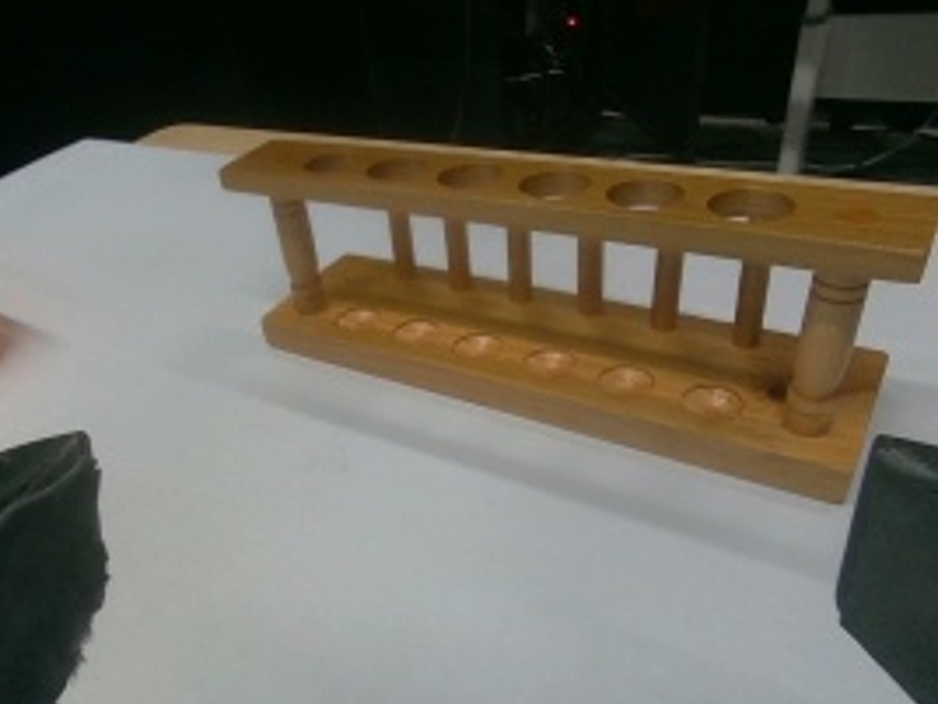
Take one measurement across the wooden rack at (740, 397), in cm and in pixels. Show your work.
Real size ≈ 9.1 cm
Edge pixels: (552, 423), (583, 162)
Size in the image = sqrt((583 - 552)^2 + (423 - 162)^2) = 263 px
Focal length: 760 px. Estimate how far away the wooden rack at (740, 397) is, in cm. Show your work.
Distance from the camera = focal length * real size / size in the image = 760 * 9.1 / 263 = 26.3 cm
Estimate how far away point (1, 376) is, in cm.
37.2
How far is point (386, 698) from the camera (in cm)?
20.6
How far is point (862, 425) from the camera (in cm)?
23.8
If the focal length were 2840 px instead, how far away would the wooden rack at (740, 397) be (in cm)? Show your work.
Distance from the camera = focal length * real size / size in the image = 2840 * 9.1 / 263 = 98.3 cm
